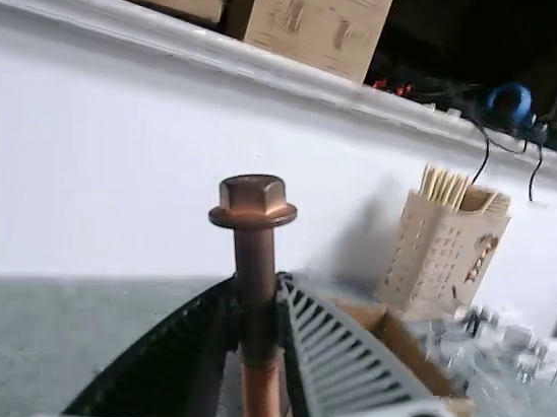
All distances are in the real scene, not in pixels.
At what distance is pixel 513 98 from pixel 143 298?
0.964m

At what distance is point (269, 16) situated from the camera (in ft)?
1.815

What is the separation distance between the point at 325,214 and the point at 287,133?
0.143 metres

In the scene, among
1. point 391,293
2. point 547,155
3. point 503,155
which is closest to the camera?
point 391,293

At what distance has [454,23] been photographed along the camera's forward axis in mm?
951

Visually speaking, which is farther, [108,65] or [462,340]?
[462,340]

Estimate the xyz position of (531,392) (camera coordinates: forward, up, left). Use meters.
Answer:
(0.504, -0.202, -0.277)

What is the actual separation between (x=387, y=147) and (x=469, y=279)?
26.1 cm

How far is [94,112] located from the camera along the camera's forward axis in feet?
1.410

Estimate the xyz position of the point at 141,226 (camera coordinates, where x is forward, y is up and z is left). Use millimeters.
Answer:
(490, -20, 147)

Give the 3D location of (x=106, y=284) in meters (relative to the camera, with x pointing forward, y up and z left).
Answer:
(0.463, -0.078, 0.176)

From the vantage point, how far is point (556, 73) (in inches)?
46.54

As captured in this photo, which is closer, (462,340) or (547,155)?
(462,340)

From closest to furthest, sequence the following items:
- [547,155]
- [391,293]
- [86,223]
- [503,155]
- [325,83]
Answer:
[86,223], [325,83], [391,293], [503,155], [547,155]

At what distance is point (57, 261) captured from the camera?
44.9 cm

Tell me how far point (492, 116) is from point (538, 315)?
53.9 centimetres

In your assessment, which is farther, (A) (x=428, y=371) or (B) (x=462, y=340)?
(B) (x=462, y=340)

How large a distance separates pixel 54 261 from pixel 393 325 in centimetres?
34.3

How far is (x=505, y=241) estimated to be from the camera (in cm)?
95.5

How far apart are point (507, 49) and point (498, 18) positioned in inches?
3.27

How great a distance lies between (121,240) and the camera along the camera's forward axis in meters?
0.481

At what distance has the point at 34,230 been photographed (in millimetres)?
430

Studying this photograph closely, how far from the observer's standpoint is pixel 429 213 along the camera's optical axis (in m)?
0.670
